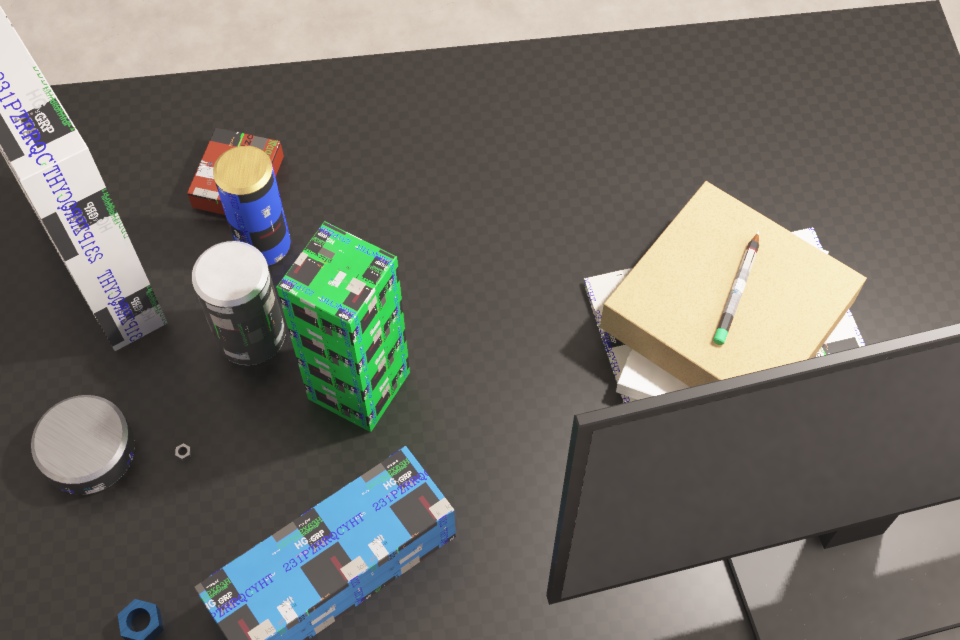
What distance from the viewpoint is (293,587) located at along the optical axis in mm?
1042

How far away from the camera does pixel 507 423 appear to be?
1.186 metres

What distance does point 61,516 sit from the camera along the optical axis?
1145 mm

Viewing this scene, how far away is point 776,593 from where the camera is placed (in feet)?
3.612

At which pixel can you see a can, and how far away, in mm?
(83, 444), 1139 mm

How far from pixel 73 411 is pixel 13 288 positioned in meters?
0.175

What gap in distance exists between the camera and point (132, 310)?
46.65 inches

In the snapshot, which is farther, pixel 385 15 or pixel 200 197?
pixel 385 15

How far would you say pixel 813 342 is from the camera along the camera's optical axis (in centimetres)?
113.8

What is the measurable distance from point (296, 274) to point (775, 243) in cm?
44.9

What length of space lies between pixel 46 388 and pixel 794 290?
0.692 meters

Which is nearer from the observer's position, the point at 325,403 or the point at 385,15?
the point at 325,403

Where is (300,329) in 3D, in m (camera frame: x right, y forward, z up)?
(-0.147, 1.060, -0.008)

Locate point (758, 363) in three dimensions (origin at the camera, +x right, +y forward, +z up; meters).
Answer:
(0.243, 1.129, -0.038)

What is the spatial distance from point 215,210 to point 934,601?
76.0 centimetres

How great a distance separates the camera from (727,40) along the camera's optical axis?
1398mm

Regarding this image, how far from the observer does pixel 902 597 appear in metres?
1.099

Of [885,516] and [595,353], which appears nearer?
[885,516]
